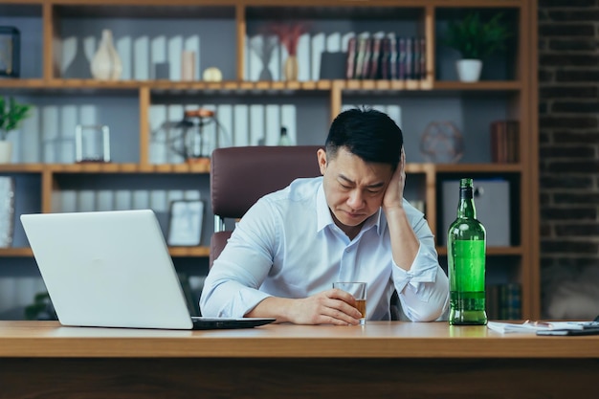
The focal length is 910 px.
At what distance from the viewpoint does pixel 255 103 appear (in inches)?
162

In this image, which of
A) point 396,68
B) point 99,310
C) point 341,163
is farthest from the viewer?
point 396,68

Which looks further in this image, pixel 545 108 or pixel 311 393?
pixel 545 108

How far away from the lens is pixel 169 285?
4.30ft

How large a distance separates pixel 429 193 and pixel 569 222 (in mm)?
718

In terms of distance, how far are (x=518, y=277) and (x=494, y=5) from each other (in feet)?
3.88

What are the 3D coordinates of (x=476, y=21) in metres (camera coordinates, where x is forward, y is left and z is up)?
(3.94, -0.77, 0.77)

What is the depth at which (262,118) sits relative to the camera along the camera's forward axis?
13.5 feet

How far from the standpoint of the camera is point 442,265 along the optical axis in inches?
158

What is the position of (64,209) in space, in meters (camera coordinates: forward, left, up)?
(4.05, 1.05, -0.04)

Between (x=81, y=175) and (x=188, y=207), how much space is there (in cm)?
51

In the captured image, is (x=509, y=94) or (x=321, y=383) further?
(x=509, y=94)

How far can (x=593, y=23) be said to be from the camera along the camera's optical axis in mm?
4129

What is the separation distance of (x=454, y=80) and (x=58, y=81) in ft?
5.72

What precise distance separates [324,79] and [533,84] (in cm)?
91

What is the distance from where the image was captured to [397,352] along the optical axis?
116 centimetres

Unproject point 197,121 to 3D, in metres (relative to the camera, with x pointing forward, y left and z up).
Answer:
(4.03, 0.45, 0.34)

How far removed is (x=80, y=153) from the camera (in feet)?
13.0

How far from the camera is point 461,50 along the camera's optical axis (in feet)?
13.1

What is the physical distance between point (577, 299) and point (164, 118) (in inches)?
77.2

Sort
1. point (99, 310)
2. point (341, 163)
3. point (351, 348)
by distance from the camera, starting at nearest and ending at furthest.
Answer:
point (351, 348) < point (99, 310) < point (341, 163)

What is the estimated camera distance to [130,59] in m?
4.11

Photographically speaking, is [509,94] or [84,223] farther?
[509,94]
